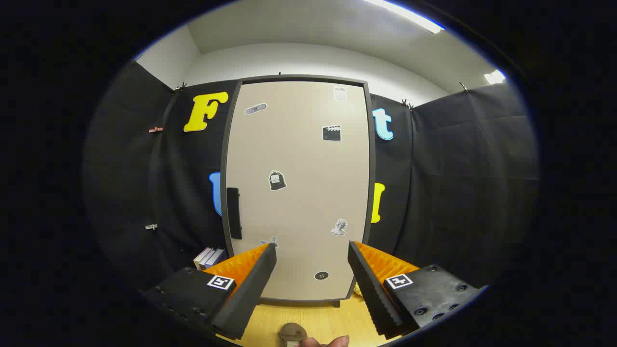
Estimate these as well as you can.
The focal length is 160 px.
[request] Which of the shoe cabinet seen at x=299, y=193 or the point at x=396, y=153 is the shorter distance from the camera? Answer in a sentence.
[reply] In the comparison between the shoe cabinet seen at x=299, y=193 and the point at x=396, y=153, the closer to the camera is the shoe cabinet seen at x=299, y=193.
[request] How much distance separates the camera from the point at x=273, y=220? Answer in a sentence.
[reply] The distance from the camera to the point at x=273, y=220 is 36.4 cm.
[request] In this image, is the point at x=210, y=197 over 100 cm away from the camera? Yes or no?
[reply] No.
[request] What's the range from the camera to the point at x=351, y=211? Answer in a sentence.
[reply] In camera coordinates, the point at x=351, y=211 has a depth of 36.8 cm.
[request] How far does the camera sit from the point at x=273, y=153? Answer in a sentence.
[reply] Measured from the camera, the point at x=273, y=153 is 35.7 cm away.
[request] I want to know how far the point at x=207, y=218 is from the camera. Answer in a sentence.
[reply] The distance between the camera and the point at x=207, y=218 comes out to 74.9 cm.
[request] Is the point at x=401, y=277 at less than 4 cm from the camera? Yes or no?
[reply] No.
